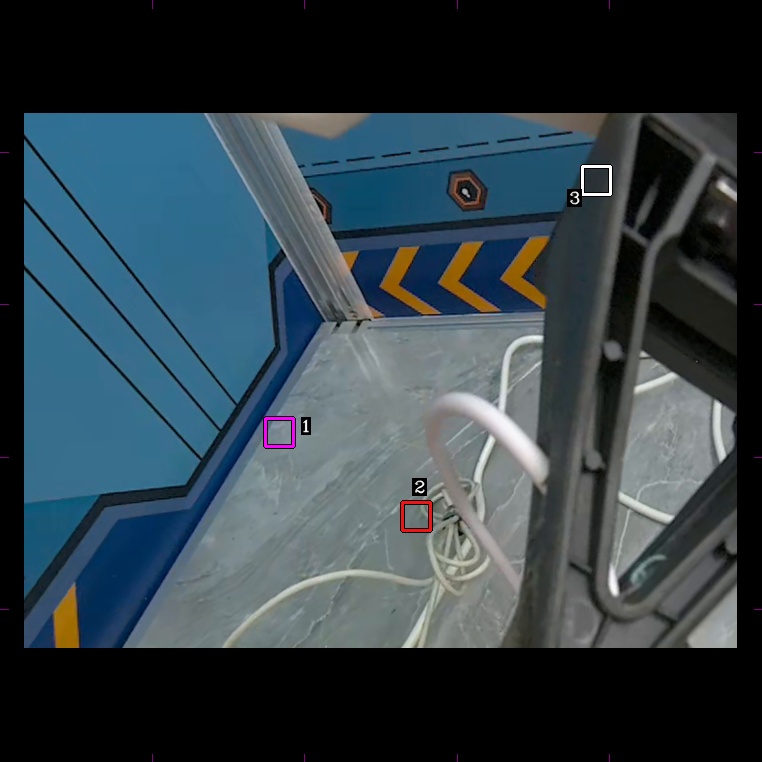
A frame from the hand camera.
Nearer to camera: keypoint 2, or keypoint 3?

Keypoint 3

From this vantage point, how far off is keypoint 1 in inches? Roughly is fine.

~30 in

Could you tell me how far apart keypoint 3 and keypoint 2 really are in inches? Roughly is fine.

~20 in

